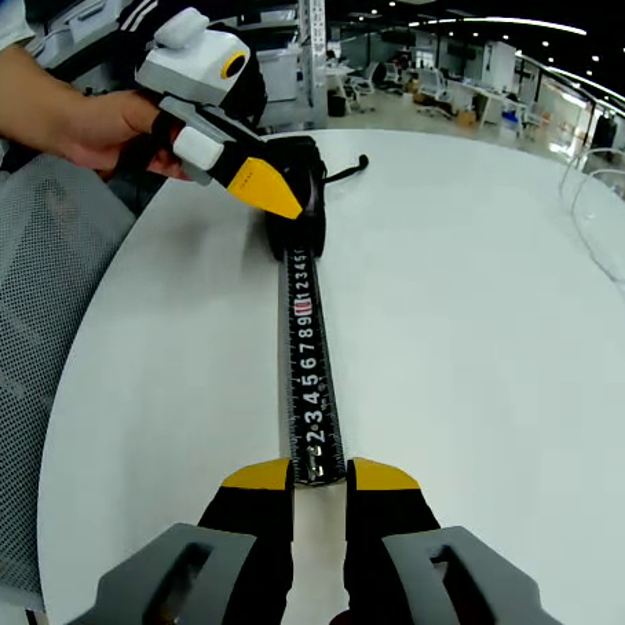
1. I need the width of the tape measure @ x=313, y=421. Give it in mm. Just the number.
22
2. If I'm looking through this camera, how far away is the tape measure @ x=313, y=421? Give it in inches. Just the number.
4.7
